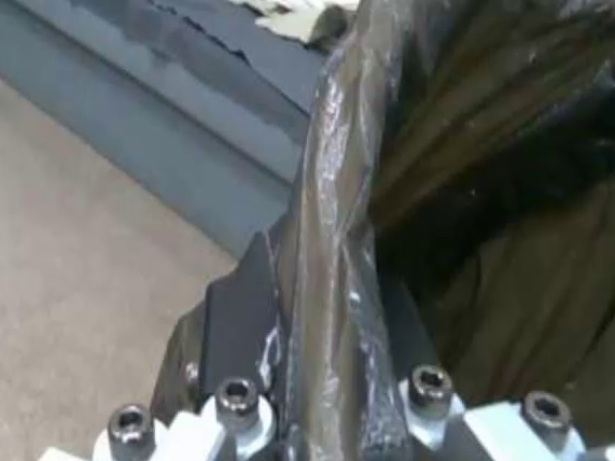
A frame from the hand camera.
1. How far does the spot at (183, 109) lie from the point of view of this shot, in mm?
Maybe 1015 mm.
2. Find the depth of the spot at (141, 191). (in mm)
Roughly 1126 mm.
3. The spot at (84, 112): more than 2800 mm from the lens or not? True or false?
False
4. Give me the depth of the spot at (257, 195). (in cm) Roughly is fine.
Close to 98 cm.
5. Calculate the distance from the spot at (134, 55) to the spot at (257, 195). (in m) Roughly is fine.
Best guess: 0.34 m.
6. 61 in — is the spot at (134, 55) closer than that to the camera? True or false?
True
